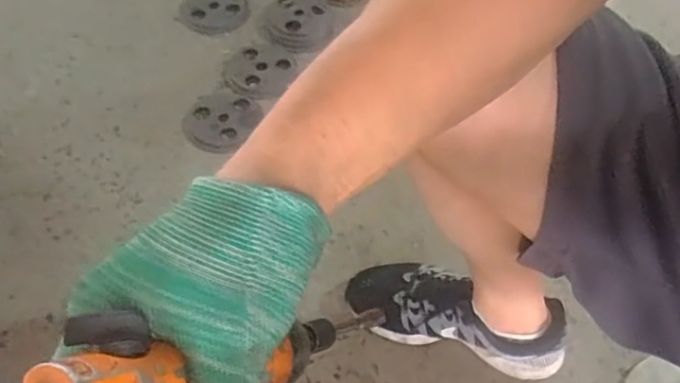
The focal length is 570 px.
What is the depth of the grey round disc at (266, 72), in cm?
98.7
